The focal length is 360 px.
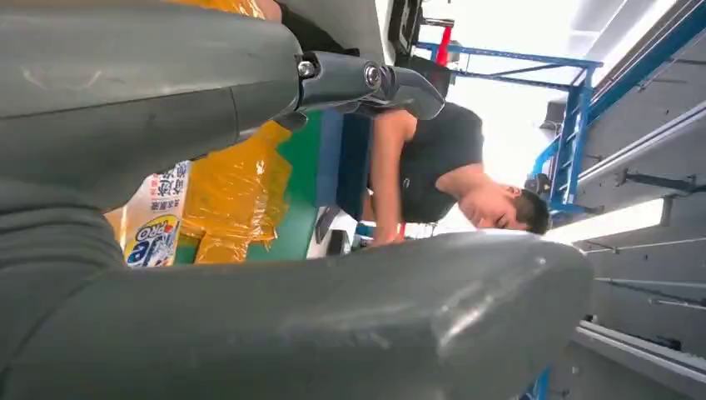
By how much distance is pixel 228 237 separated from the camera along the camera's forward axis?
1.640 feet

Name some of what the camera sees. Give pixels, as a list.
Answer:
- bottle label (159, 234)

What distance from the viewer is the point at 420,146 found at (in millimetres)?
1029

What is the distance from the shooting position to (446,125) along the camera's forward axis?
3.353ft
